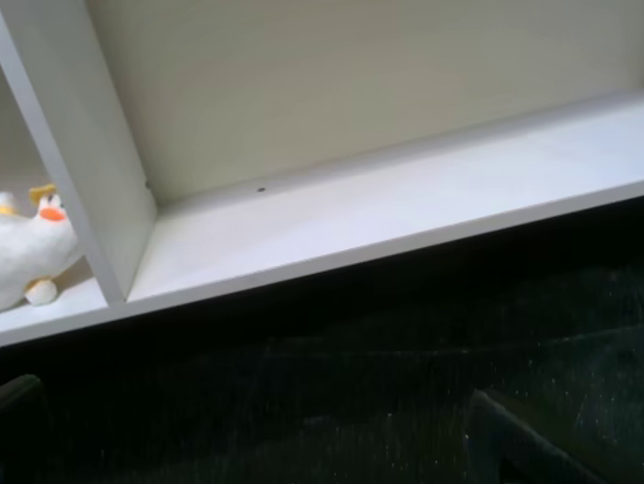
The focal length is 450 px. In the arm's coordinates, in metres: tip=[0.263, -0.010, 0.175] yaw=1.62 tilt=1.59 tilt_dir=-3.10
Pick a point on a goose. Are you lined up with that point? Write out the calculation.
Goose: at (6, 254)
Where the gripper would land, going straight down: below the image
Offset right in the image ~ -0.202 m
Offset up in the image ~ 0.207 m
Image right, in the arm's axes = (cos(yaw), sin(yaw)) = (cos(1.62), sin(1.62)) = (-0.049, 0.999)
Image up, in the arm's axes = (-sin(yaw), cos(yaw)) = (-0.999, -0.049)
Move = offset right * image right + offset up * image up = -0.202 * (-0.049, 0.999) + 0.207 * (-0.999, -0.049) = (-0.197, -0.212) m
New position = tip + move = (0.263, -0.010) + (-0.197, -0.212) = (0.066, -0.222) m
Length of the move = sqrt((-0.197)**2 + (-0.212)**2) = 0.289 m
Lined up (within 0.02 m)? 0.289 >= 0.02, so no
